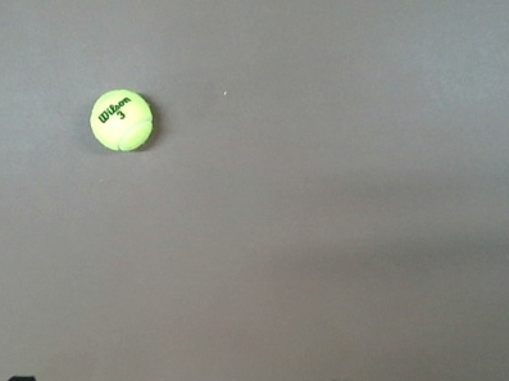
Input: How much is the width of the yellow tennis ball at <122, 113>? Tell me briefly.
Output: Around 2.7 inches, I'd say.
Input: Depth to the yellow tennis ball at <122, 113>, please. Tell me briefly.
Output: Looks like 21.4 inches.
